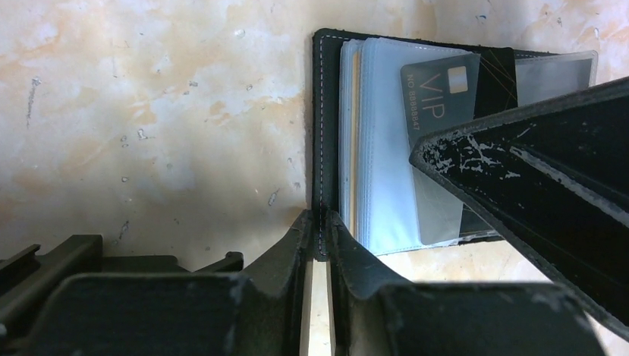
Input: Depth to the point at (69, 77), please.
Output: Around 12.0 cm.
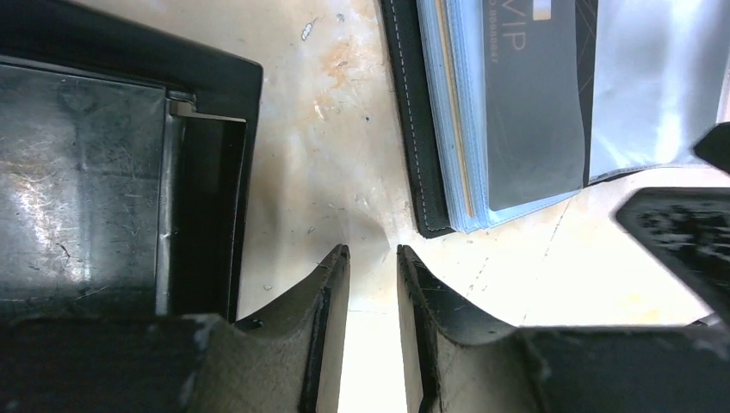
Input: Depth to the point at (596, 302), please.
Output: Around 21.0 cm.
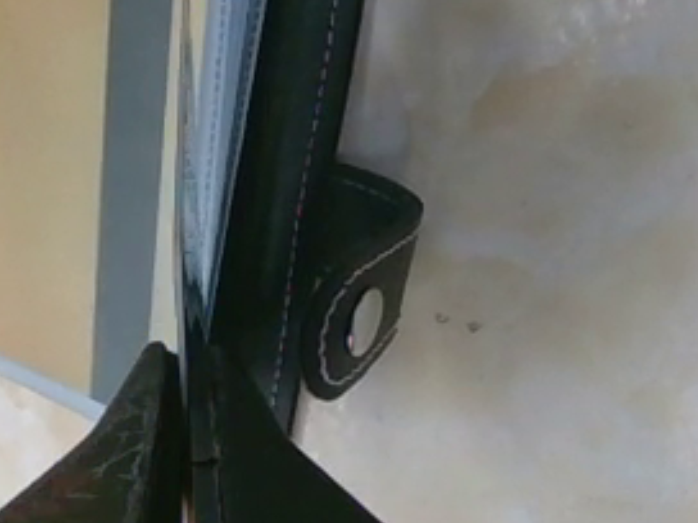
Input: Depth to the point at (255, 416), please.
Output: Around 11.3 cm.
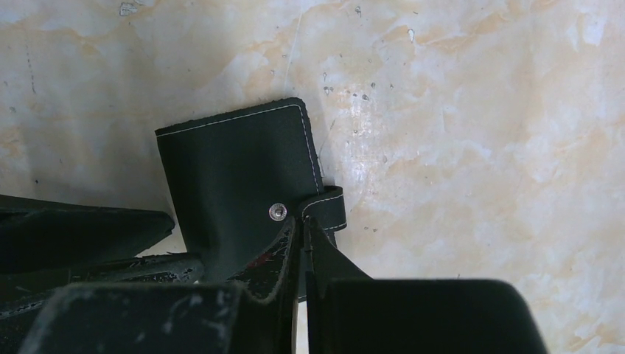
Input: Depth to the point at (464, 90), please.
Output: Around 17.5 cm.
